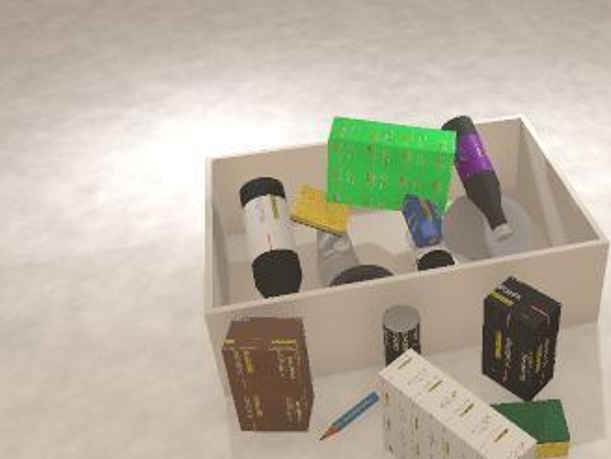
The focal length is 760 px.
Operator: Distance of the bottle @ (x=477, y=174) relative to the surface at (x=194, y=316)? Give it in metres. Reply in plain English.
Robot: approx 0.53 meters
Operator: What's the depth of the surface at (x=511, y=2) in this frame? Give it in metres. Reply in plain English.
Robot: Its depth is about 2.26 meters.
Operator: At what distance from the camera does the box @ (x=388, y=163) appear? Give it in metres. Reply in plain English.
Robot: 1.25 meters.
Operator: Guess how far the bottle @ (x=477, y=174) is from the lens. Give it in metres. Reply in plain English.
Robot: The depth is 1.25 meters.
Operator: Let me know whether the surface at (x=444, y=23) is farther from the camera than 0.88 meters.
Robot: yes
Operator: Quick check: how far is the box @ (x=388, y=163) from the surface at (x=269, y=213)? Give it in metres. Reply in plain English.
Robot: Estimated: 0.22 meters.
